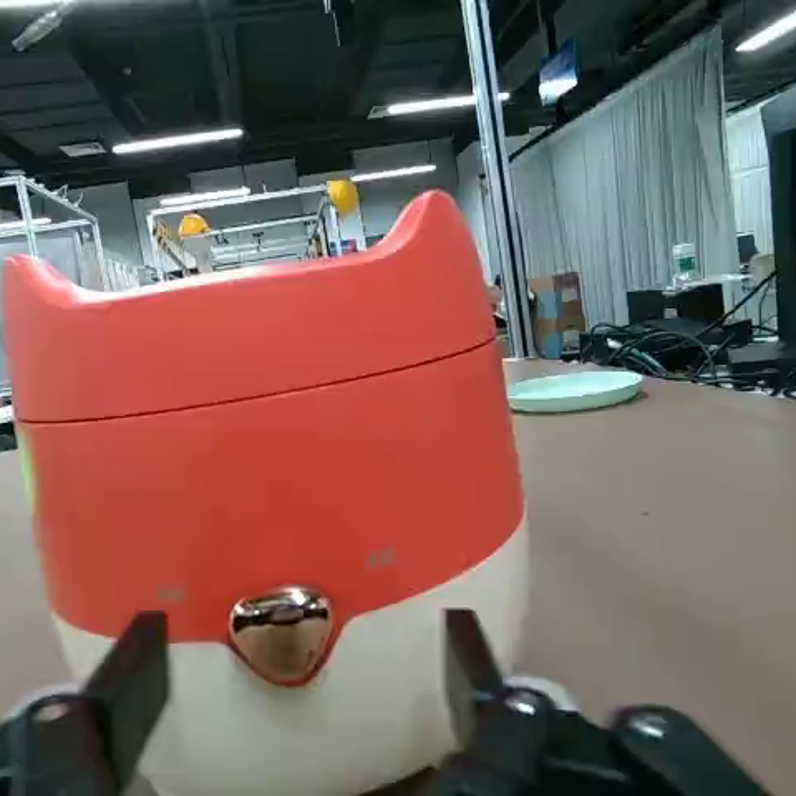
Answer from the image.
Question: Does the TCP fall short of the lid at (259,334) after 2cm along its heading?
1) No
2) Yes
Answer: 1)

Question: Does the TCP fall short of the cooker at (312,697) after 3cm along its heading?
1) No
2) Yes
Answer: 1)

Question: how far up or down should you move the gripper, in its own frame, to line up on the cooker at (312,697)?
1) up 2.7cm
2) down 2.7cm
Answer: 2)

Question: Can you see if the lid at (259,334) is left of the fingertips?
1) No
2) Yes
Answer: 2)

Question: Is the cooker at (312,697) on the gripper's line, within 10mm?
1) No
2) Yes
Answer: 1)

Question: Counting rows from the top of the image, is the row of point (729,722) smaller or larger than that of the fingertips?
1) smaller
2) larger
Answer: 2)

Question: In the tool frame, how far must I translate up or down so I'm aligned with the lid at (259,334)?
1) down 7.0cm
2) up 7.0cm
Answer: 2)

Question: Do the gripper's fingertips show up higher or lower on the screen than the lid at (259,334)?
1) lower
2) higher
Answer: 1)

